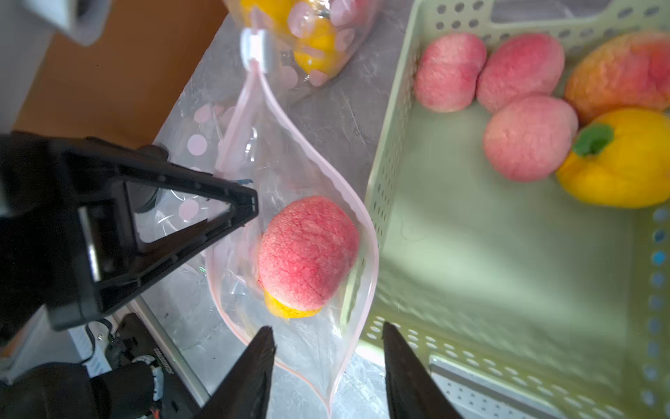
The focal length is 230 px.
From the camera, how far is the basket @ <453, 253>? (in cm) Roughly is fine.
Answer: Around 23 centimeters.
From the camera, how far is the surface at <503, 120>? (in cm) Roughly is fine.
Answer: Around 19 centimeters.
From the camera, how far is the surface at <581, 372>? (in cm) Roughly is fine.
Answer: Around 18 centimeters.
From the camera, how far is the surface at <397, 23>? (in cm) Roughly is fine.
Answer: Around 31 centimeters.
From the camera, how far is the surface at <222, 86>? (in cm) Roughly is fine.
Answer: Around 40 centimeters.
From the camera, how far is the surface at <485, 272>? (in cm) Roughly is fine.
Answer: Around 22 centimeters.
